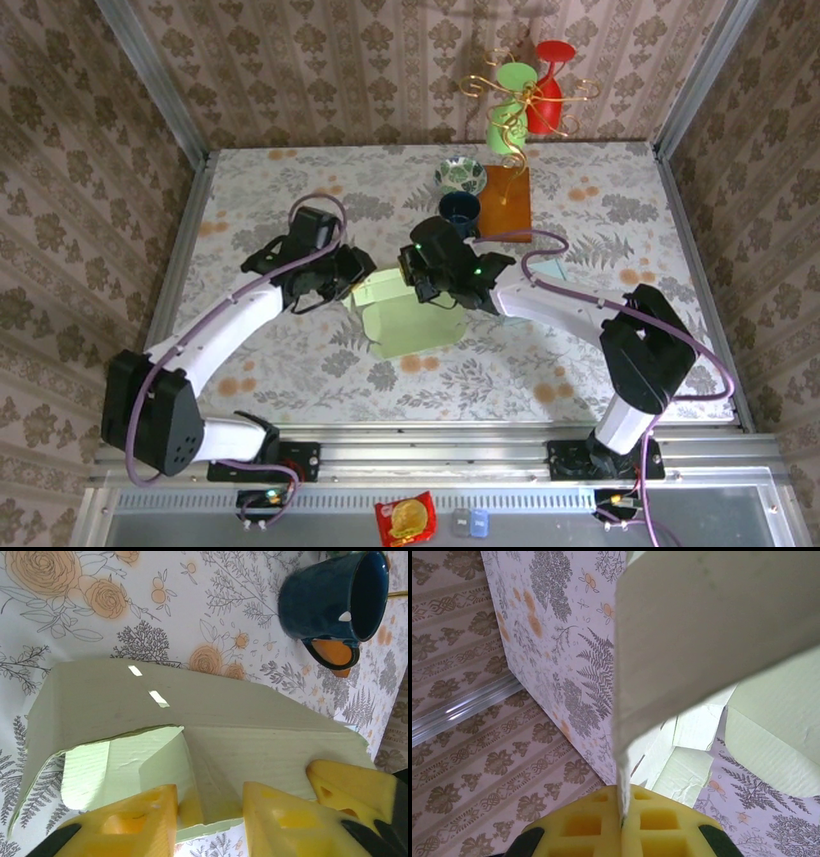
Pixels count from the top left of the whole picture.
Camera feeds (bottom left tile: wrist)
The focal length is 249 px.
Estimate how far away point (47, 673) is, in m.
0.170
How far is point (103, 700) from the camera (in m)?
0.117
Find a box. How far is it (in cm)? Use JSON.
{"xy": [254, 736], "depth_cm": 12.3}
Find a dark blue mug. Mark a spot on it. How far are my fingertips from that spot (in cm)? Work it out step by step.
Where the fingertips would meet: pixel (210, 795), depth ≈ 9.4 cm
Dark blue mug: pixel (334, 596), depth ≈ 23.8 cm
Ahead = object depth - fingertip depth = 23.8 - 9.4 = 14.4 cm
Right of the fingertips ≈ 12.3 cm
Down from the fingertips ≈ -13.9 cm
Total distance = √(ahead² + right² + down²) = √(14.4² + 12.3² + (-13.9)²) = 23.5 cm
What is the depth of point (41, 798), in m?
0.184
